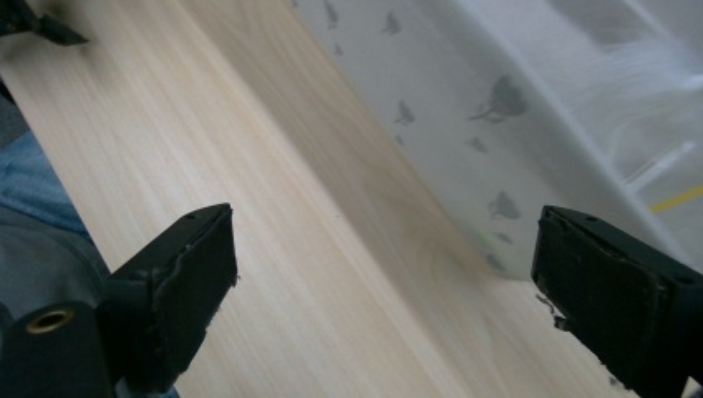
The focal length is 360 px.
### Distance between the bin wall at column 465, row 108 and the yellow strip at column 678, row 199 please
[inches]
roughly 10.3 in

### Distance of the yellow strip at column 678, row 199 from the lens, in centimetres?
roughly 31.2 cm

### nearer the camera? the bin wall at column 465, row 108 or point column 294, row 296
the bin wall at column 465, row 108

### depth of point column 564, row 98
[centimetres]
roughly 34.1 cm

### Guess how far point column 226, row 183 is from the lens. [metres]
roughly 0.344 m

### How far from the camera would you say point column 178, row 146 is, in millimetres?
roughly 353 mm

